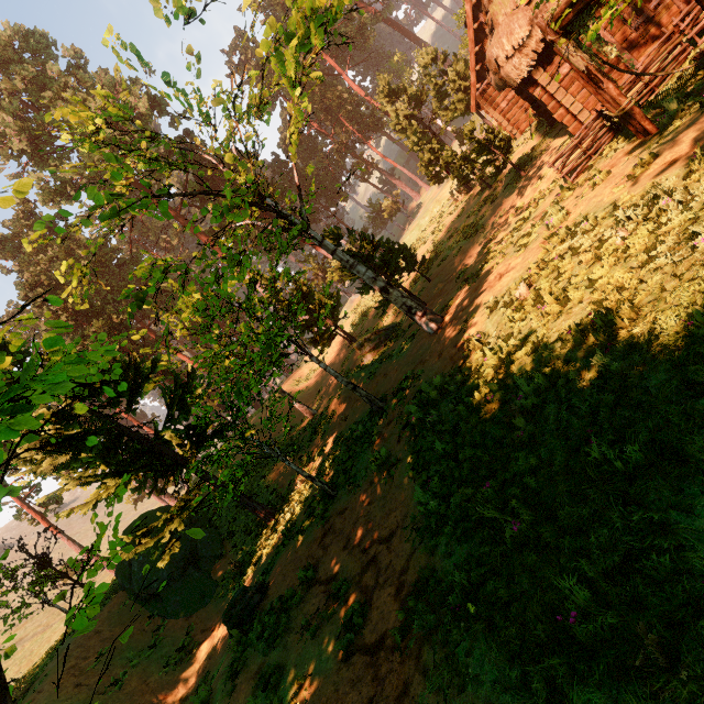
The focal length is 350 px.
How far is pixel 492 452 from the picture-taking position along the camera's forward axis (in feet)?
19.7

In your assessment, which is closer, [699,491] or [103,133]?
[699,491]

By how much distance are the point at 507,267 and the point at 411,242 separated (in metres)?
28.7

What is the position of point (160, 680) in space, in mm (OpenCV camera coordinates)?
(-6876, 11762, 12609)

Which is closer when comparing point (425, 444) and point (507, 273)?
point (425, 444)

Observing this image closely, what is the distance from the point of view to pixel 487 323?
9398 mm

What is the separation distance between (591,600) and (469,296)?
1035cm

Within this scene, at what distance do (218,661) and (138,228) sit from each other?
63511 millimetres

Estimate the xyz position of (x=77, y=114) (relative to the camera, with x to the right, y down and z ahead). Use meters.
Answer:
(-7.67, -6.62, 9.84)

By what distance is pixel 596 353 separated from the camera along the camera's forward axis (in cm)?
527

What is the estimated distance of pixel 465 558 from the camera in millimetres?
5191

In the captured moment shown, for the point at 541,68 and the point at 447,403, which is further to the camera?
the point at 541,68

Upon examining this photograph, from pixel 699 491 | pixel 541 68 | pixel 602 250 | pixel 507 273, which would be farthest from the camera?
pixel 541 68

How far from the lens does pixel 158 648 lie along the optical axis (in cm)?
1380

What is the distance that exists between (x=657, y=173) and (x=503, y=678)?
8776mm

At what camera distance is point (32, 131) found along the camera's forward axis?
118 feet

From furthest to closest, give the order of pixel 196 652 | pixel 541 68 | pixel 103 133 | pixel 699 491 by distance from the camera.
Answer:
pixel 196 652, pixel 541 68, pixel 103 133, pixel 699 491

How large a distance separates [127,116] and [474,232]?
15.5 meters

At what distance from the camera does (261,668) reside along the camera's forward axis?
771 centimetres

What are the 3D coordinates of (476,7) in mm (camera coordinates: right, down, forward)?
(6589, -18201, 18578)

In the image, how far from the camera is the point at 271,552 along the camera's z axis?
13750 millimetres

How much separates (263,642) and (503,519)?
7.20 meters

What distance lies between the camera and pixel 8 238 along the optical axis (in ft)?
133
